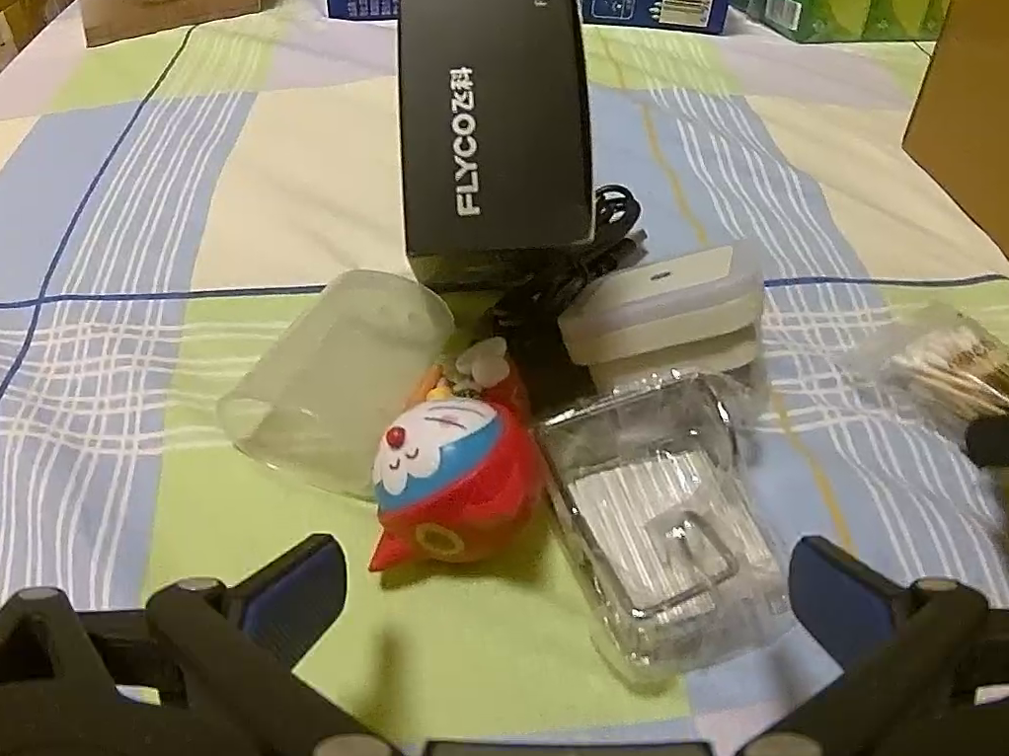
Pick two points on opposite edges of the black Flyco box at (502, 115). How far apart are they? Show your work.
Real span: about 4.4 cm
Edge pixels: (400, 120), (588, 111)
Span in pixels = sqrt((588 - 400)^2 + (120 - 111)^2) = 188 px
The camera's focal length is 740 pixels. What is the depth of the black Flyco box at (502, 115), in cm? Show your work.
Distance = focal length * real span / span in pixels = 740 * 4.4 / 188 = 17.3 cm
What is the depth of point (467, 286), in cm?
24.3
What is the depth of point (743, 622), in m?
0.186
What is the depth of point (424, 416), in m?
0.185
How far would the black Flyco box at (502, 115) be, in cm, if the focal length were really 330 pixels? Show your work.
Distance = focal length * real span / span in pixels = 330 * 4.4 / 188 = 7.7 cm
